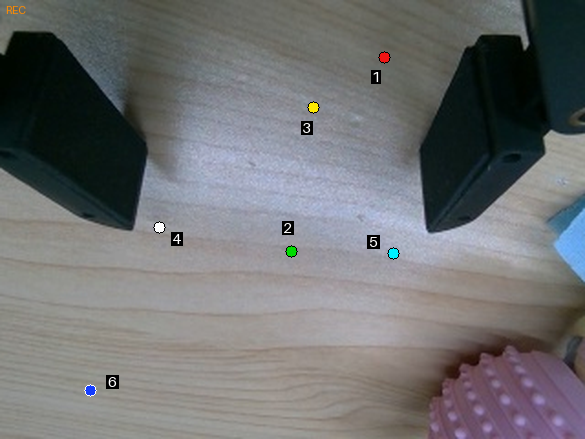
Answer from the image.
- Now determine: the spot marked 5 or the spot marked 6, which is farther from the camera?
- The more distant is the spot marked 6.
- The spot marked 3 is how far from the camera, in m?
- It's 0.097 m away.
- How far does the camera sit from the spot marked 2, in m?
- Close to 0.117 m.
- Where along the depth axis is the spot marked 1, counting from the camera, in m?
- The spot marked 1 sits about 0.091 m away.
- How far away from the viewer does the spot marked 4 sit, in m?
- Around 0.115 m.
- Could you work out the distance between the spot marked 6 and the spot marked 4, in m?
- Roughly 0.080 m.
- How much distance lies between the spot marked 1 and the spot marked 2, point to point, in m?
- Roughly 0.058 m in a straight line.
